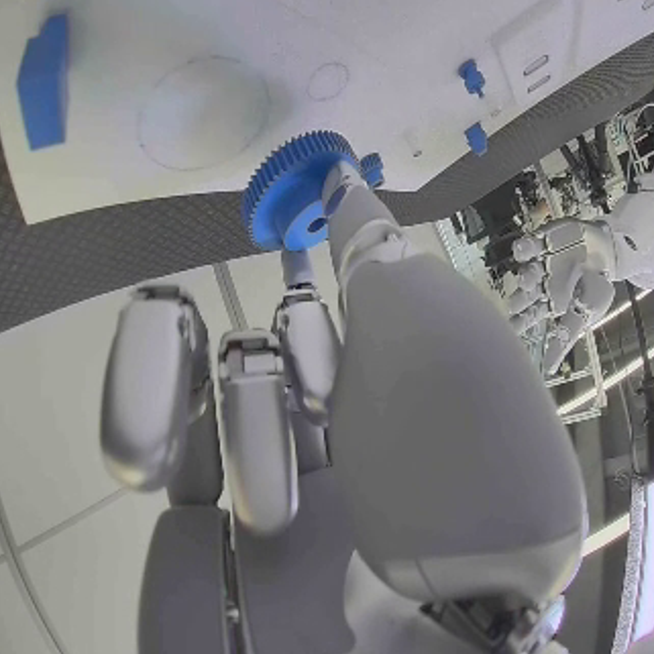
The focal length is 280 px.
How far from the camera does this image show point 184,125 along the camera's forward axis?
107mm

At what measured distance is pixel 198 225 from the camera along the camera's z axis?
0.205 metres

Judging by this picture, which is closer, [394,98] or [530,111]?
[394,98]

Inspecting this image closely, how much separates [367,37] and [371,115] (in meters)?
0.064

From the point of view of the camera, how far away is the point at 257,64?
95 millimetres

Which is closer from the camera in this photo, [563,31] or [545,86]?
[563,31]

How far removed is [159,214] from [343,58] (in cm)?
14.2

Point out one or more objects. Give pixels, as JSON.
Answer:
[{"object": "gear", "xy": [292, 190]}]

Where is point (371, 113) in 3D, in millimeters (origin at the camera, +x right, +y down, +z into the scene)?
(27, -114, 160)

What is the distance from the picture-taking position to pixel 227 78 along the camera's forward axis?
95 millimetres

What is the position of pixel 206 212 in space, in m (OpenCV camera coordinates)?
(-0.093, -0.067, 0.195)

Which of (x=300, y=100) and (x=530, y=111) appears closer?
(x=300, y=100)

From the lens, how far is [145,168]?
0.383ft

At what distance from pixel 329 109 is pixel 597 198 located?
2.693ft

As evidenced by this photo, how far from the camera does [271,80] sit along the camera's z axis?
0.107 m

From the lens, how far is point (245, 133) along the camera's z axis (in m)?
0.134

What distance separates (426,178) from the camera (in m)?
0.327

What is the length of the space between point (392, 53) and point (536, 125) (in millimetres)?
327
